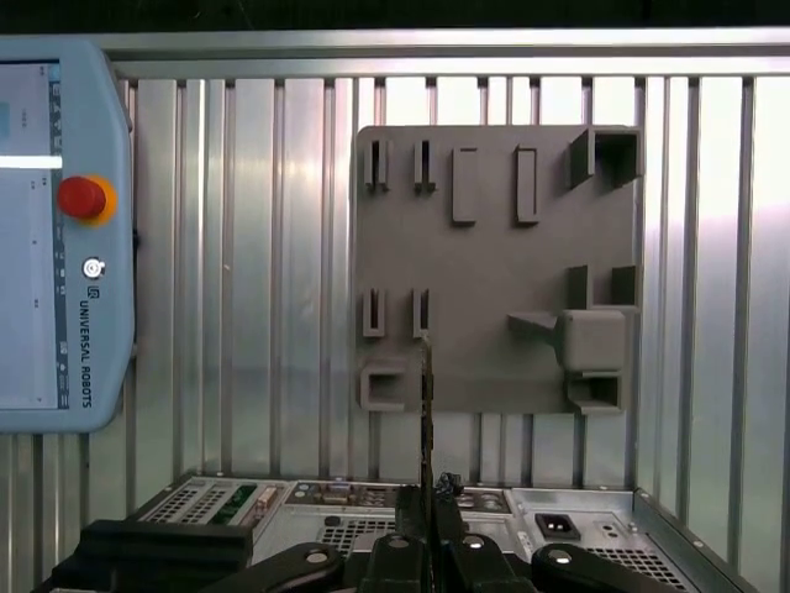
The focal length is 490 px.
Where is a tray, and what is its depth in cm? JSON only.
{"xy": [494, 247], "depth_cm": 36.7}
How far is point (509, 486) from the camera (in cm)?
37.4
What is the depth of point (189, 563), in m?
0.24
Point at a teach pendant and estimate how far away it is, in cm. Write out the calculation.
Location: (62, 247)
Endpoints: (67, 37), (67, 431)
Apparent span = 431 - 37 = 394 px
True span ~ 28.9 cm
Distance from the camera = focal length * true span / apparent span = 490 * 28.9 / 394 = 35.9 cm
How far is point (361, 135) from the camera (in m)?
0.37
